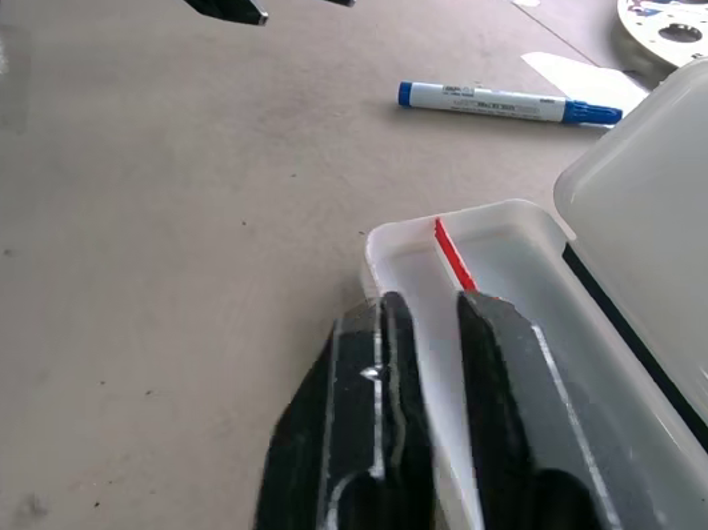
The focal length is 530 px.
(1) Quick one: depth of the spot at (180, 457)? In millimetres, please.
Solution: 181
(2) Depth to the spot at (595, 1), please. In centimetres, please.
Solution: 38.1
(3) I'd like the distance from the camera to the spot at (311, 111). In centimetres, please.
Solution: 30.8
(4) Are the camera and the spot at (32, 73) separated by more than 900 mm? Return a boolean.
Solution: false
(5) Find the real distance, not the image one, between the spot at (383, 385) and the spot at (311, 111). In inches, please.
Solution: 10.4
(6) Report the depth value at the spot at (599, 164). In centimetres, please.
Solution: 20.9
